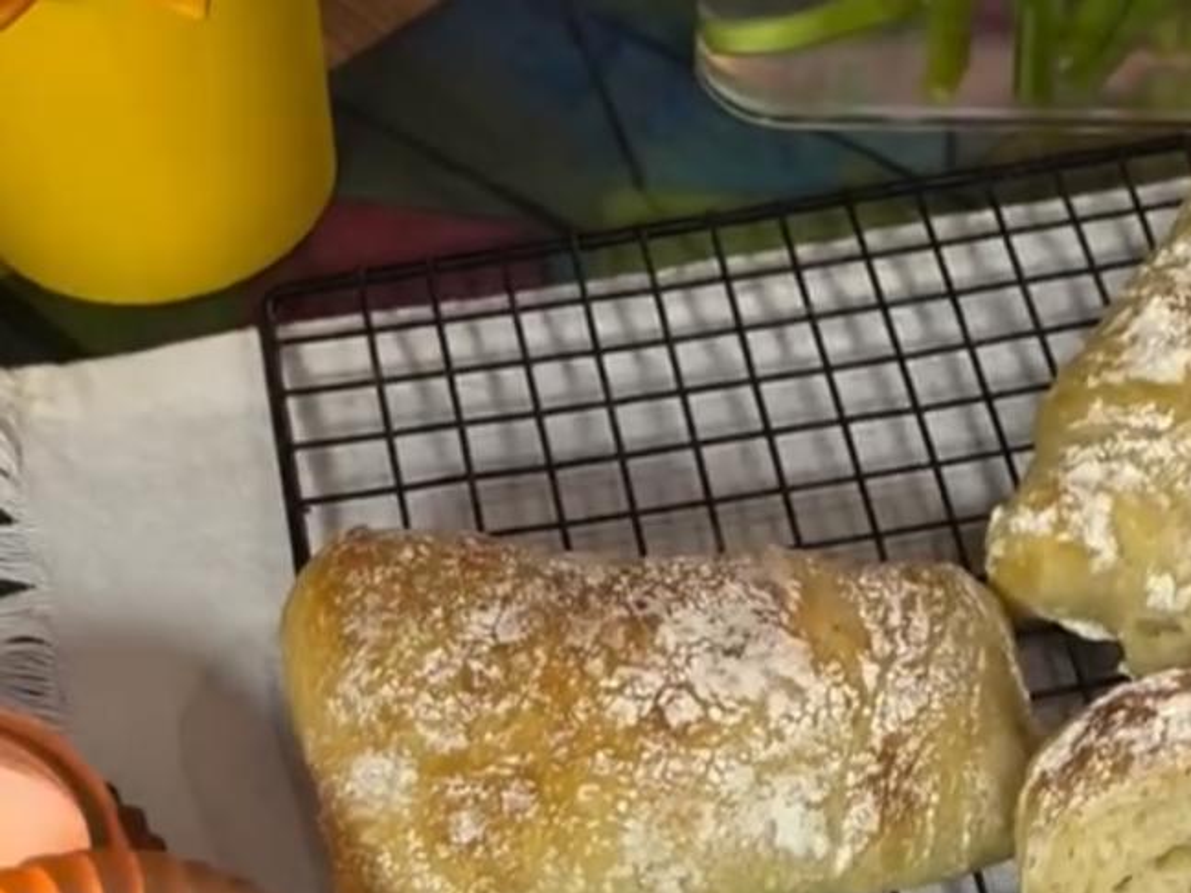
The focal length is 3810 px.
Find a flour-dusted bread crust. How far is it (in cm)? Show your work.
Pixel: (638, 737)
Edge pixels: (300, 737), (1028, 726)
Apparent size = √((1028 - 300)² + (737 - 726)²) = 728 px
Real size ≈ 14.5 cm
Distance = focal length × real size / apparent size = 3810 × 14.5 / 728 = 75.9 cm
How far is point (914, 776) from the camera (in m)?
0.764
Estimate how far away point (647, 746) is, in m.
0.750
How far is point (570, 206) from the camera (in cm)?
93.9
